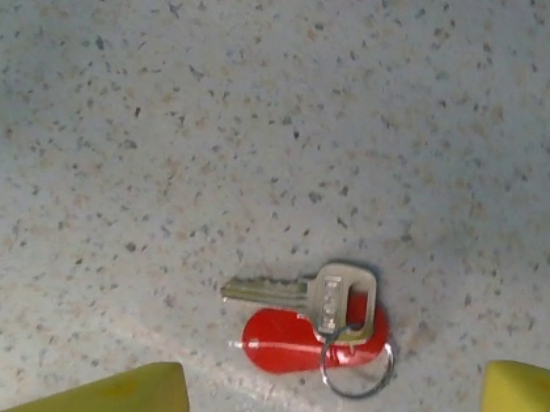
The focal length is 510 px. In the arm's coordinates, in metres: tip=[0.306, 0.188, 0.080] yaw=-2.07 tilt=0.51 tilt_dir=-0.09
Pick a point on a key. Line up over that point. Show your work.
Key: at (297, 292)
Where the gripper would land: (380, 309)
Offset right in the image ≈ -0.027 m
Offset up in the image ≈ 0.005 m
Image right, in the arm's axes = (cos(yaw), sin(yaw)) = (cos(-2.07), sin(-2.07)) = (-0.479, -0.878)
Image up, in the arm's axes = (-sin(yaw), cos(yaw)) = (0.878, -0.479)
Move = offset right × image right + offset up × image up = -0.027 × (-0.479, -0.878) + 0.005 × (0.878, -0.479) = (0.017, 0.021) m
New position = tip + move = (0.306, 0.188) + (0.017, 0.021) = (0.323, 0.209) m
Length of the move = √(0.017² + 0.021²) = 0.027 m
Already lined up (within 0.02 m)? 0.027 ≥ 0.02, so no
